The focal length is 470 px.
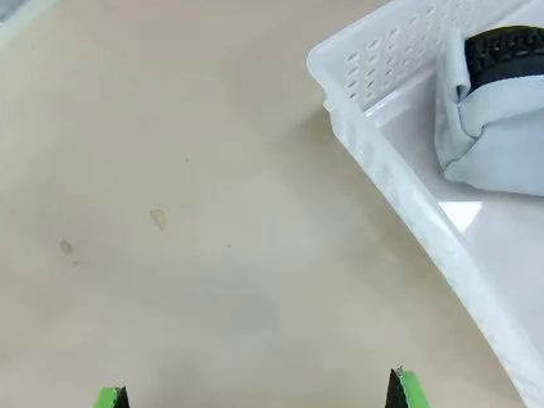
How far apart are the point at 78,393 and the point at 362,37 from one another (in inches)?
9.41

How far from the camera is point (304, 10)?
0.919 feet

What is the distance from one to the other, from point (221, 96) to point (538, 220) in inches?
7.78

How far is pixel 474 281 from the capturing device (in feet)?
0.553

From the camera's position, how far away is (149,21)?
289mm

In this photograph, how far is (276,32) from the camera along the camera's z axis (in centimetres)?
27.8

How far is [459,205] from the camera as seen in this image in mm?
244

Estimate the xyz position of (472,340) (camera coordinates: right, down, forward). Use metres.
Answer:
(0.109, 0.070, 0.227)

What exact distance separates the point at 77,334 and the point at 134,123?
0.130 metres

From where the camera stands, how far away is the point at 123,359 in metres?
0.238

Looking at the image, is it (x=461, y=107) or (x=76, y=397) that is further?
(x=76, y=397)

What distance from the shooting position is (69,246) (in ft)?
0.840

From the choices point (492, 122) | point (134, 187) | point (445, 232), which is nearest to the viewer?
point (445, 232)

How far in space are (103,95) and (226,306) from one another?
0.154 m

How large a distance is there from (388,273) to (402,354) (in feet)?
0.142

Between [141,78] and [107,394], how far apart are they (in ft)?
0.679

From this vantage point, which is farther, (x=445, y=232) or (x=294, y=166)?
(x=294, y=166)

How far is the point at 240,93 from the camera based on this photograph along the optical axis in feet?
0.885

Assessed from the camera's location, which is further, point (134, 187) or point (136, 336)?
point (134, 187)

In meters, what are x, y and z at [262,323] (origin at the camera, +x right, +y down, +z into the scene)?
(-0.005, 0.062, 0.238)

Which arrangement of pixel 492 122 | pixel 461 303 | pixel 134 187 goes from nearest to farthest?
pixel 492 122 < pixel 461 303 < pixel 134 187

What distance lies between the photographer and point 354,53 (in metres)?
0.201

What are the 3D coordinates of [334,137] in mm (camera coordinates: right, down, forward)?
(35, -37, 258)
